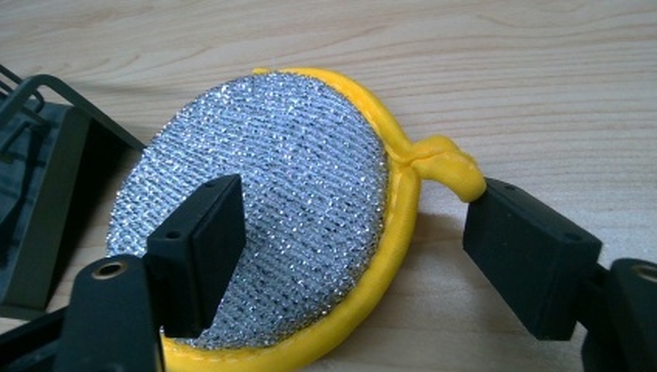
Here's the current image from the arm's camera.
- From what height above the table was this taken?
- Roughly 117 mm.
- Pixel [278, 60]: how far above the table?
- Roughly 0 mm.
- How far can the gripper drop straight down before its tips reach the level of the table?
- Roughly 16 mm.
